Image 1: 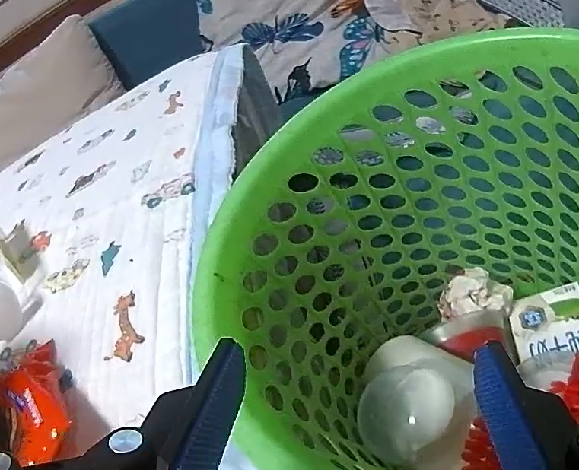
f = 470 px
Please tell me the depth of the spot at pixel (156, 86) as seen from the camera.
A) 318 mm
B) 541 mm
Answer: B
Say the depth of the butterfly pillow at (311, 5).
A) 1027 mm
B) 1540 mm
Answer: A
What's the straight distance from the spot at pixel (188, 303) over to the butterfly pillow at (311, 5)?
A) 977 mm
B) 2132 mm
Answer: A
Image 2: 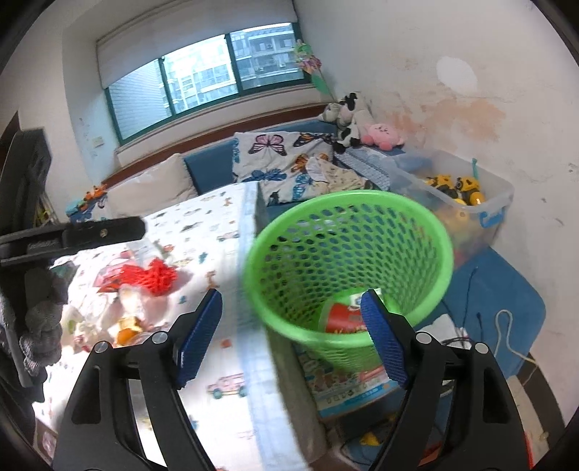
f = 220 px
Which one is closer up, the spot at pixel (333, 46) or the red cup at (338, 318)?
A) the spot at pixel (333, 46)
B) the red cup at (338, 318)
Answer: B
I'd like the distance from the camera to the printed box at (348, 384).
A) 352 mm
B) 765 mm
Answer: A
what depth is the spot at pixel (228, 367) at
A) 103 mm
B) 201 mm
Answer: B
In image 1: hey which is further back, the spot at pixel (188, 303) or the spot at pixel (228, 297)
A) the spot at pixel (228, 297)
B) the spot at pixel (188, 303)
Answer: B
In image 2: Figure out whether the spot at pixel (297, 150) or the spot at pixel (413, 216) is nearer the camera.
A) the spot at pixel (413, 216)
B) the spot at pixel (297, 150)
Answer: A
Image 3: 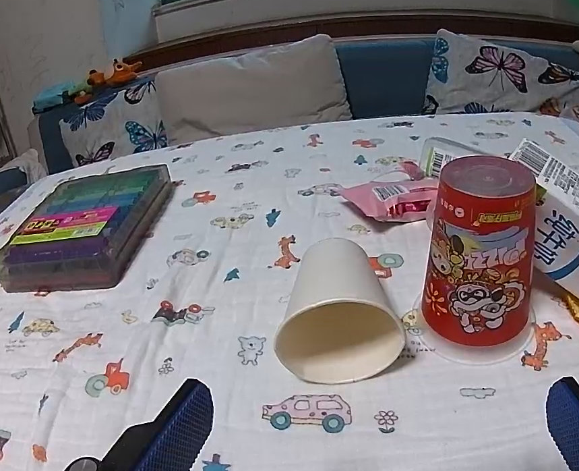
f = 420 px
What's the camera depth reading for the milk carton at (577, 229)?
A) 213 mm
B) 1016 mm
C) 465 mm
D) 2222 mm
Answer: A
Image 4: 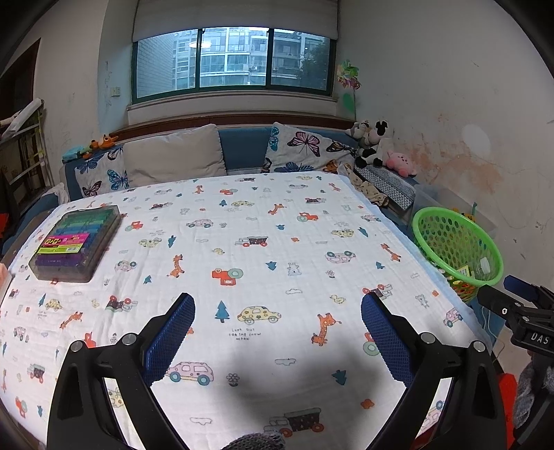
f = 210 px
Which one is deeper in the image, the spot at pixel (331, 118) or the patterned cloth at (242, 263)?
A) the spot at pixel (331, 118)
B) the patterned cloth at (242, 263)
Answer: A
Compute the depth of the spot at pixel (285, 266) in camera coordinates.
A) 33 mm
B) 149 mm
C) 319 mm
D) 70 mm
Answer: C
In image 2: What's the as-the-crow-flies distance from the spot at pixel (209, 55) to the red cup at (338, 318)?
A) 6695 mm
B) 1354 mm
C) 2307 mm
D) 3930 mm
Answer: C
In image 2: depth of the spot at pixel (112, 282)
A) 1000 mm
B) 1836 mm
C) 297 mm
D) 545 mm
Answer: C
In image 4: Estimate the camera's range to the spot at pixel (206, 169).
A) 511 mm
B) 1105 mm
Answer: B
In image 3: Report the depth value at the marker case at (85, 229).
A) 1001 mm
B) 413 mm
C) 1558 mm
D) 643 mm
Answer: B
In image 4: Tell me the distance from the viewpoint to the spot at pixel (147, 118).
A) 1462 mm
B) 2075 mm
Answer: A
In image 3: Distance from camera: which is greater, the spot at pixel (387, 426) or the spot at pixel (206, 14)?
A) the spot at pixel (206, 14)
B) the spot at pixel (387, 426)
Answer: A
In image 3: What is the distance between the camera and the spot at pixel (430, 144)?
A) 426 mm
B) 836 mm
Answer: A
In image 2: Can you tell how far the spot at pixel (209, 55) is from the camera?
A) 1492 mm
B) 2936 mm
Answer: A
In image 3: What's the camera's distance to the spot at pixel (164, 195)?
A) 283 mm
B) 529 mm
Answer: B
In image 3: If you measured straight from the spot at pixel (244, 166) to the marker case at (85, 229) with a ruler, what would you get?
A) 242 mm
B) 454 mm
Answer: A
